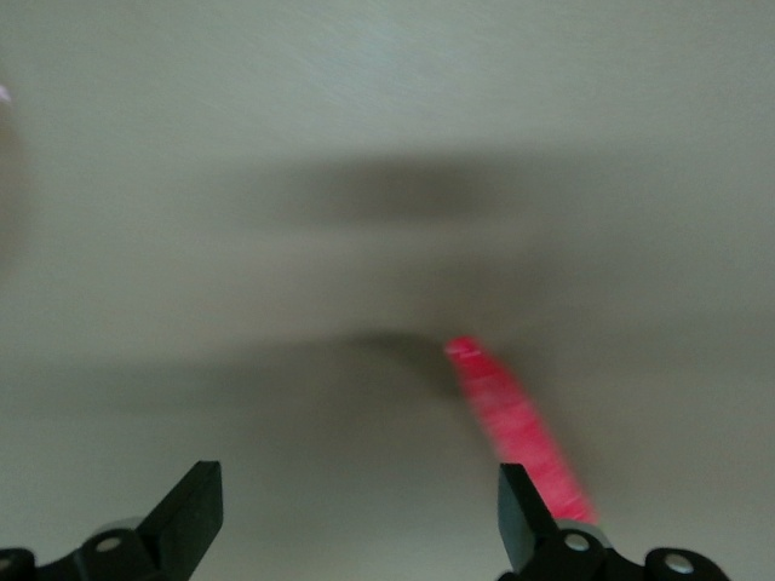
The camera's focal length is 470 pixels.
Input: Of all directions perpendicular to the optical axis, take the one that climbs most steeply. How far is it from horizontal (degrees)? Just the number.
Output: 19
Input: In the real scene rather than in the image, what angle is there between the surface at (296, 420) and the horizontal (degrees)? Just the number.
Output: 0
